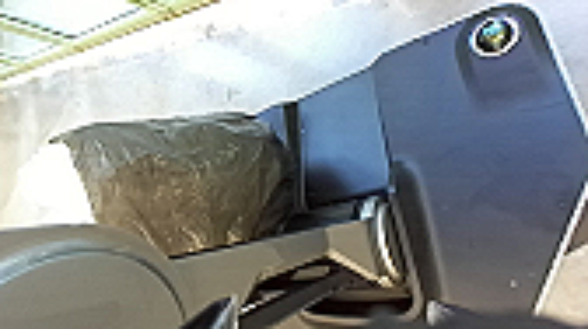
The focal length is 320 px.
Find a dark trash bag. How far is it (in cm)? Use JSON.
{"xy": [187, 176], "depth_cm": 36.0}
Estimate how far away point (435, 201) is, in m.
0.446
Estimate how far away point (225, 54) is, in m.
1.140
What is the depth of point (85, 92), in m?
1.842
